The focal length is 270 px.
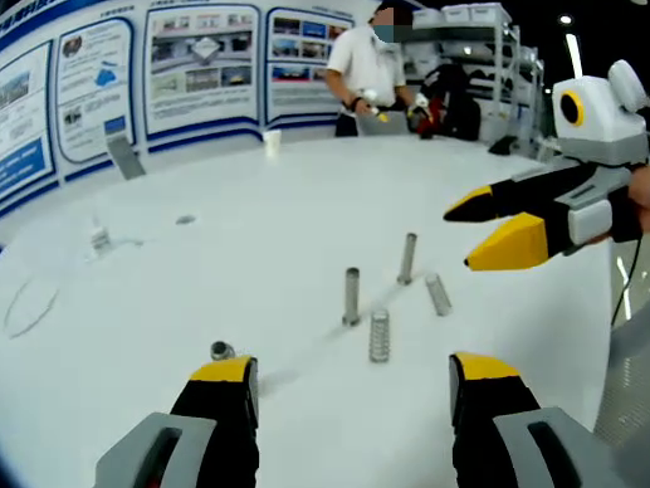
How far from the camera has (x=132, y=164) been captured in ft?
3.473

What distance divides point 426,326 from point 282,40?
247.3 cm

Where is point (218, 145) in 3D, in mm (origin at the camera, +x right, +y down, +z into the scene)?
(-900, -801, 1978)

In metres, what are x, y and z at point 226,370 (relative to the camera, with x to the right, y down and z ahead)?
(-0.039, 0.049, 0.090)

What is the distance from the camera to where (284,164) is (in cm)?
79.0

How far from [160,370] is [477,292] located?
12.95 inches

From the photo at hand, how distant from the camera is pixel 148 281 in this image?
28.9 centimetres

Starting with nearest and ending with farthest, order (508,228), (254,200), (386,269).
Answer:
(508,228), (386,269), (254,200)

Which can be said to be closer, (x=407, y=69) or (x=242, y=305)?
(x=242, y=305)

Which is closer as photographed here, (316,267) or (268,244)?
(316,267)

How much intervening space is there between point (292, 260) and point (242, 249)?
0.261 ft

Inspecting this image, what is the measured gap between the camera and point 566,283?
0.248m

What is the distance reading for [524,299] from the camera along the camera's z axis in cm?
23.8

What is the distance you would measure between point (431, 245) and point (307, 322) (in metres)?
0.213

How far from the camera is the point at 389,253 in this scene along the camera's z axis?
339 millimetres

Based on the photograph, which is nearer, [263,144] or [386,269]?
[386,269]

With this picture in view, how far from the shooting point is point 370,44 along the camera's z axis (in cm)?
116.9

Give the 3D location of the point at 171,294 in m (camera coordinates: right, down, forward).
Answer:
(-0.179, 0.060, 0.270)

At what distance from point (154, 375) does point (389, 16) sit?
1665 mm

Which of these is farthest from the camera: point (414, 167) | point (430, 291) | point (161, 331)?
point (414, 167)

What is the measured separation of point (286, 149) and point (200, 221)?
2.219ft

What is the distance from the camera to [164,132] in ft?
5.418

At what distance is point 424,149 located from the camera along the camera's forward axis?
106.8 centimetres
